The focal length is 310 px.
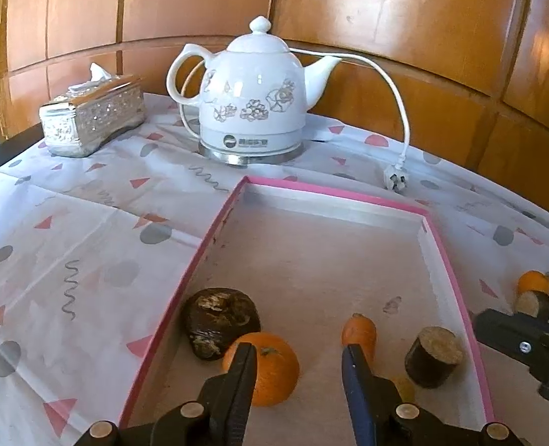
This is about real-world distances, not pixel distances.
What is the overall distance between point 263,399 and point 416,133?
469mm

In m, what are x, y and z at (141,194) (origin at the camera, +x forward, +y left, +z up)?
(0.321, 0.148, 0.035)

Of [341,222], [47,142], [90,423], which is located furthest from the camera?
[47,142]

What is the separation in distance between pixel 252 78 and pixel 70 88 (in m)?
0.326

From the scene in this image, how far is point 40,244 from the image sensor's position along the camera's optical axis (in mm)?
244

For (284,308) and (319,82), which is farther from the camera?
(319,82)

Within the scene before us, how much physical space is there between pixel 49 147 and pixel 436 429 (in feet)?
1.981

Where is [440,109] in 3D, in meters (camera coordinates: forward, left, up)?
(0.422, -0.260, 0.194)

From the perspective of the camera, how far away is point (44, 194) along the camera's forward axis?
0.321 metres

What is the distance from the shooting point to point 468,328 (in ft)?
0.544

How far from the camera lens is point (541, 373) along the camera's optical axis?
2.66 inches

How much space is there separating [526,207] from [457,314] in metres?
0.385

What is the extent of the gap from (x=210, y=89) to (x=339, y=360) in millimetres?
341

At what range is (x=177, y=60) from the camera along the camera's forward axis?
37.1 centimetres

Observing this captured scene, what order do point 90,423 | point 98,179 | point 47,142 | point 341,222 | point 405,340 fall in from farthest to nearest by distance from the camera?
point 47,142 → point 98,179 → point 341,222 → point 405,340 → point 90,423

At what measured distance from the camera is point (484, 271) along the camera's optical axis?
26.4cm

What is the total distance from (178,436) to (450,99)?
20.74 inches

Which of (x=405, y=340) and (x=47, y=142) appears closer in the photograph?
(x=405, y=340)

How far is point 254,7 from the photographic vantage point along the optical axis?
0.448 m

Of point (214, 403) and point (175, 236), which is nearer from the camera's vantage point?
point (214, 403)

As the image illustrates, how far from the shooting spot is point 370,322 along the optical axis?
0.177 meters

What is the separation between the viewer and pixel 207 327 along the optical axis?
0.525 ft

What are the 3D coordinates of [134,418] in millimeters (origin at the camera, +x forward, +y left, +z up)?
(112, 69, -88)
